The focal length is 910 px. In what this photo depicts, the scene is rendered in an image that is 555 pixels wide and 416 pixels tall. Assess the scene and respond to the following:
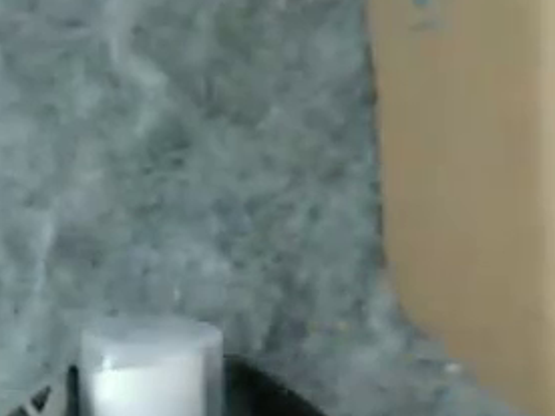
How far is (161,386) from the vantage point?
0.373 feet

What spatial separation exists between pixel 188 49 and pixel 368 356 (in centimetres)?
4.6

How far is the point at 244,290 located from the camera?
11.9 cm

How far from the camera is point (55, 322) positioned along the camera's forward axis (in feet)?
0.386

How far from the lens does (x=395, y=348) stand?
12.1 cm

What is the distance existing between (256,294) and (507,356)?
0.045 meters

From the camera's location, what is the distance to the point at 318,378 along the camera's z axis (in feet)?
0.397

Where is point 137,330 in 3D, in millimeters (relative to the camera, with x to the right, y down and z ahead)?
(-18, 16, 117)

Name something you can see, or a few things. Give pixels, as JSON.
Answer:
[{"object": "cardboard box", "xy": [491, 113]}]

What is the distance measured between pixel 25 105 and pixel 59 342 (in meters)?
0.031

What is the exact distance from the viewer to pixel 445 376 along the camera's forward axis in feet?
0.401

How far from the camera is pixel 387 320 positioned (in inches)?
4.75

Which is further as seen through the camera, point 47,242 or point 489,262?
point 47,242

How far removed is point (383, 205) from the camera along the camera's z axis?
0.120 m

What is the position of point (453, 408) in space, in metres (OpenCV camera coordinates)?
(0.024, 0.027, 0.123)

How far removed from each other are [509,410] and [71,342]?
2.36 inches

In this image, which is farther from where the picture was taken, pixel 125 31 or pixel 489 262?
pixel 125 31
